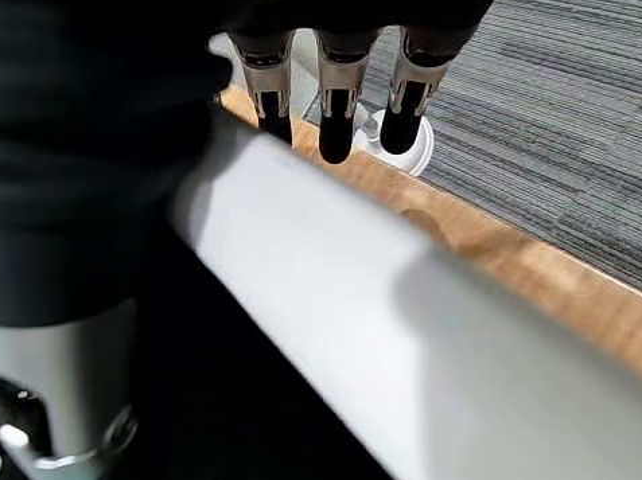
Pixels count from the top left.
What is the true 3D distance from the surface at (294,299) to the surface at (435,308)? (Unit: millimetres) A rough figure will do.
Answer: 19 millimeters
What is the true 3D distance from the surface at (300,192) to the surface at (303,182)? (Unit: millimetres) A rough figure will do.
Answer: 2 millimeters
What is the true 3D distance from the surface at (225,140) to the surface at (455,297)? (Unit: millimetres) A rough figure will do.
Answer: 44 millimeters
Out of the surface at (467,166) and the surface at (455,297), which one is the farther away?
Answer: the surface at (467,166)
